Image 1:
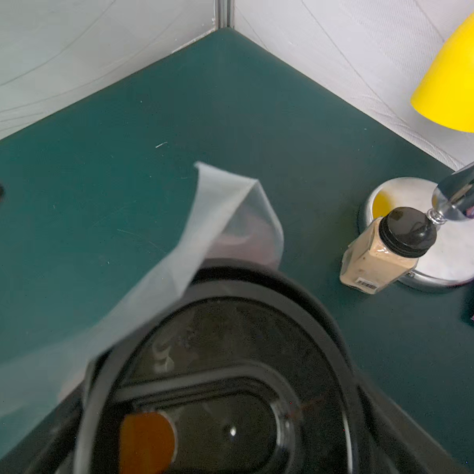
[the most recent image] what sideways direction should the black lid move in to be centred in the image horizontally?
left
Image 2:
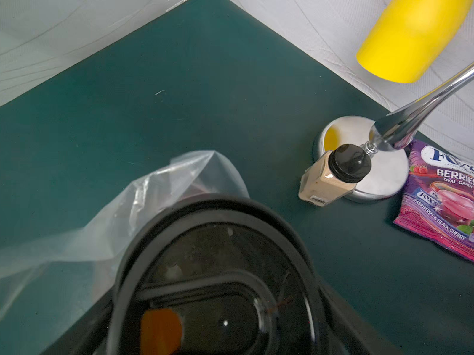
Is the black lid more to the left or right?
right
